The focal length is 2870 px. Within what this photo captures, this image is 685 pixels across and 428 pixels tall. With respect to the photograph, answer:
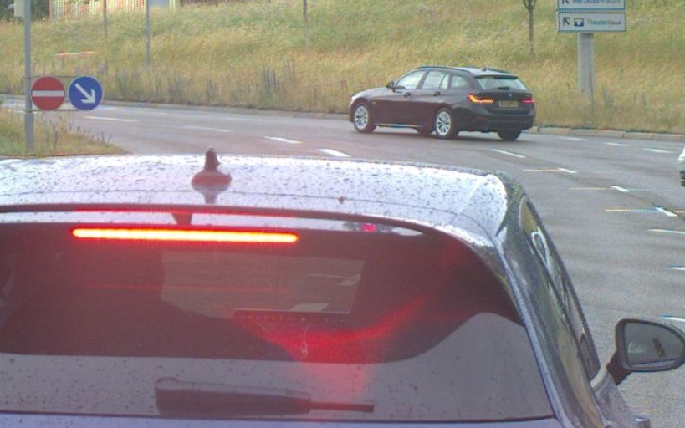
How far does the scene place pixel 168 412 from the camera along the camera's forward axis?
474 cm

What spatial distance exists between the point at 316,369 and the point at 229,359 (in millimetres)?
158

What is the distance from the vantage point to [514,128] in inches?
2255

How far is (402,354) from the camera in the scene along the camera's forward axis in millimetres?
4842

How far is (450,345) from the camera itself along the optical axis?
4.85 metres

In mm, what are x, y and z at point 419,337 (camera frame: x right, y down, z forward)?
(132, 211, 4915)

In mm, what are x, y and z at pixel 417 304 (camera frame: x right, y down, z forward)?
(132, 158, 5022)

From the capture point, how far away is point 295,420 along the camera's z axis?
471 cm

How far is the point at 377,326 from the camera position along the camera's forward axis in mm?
4963

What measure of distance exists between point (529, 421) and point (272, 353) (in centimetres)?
45

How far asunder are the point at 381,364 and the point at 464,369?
0.17m

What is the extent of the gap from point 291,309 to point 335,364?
0.38 ft

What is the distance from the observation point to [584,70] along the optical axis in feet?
242

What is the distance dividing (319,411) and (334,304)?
10.3 inches

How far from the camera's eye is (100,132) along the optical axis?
53.3 m

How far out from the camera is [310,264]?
499 cm

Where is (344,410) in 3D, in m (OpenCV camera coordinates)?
(0.00, 0.32, 4.65)

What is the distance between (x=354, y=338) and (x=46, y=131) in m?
48.2
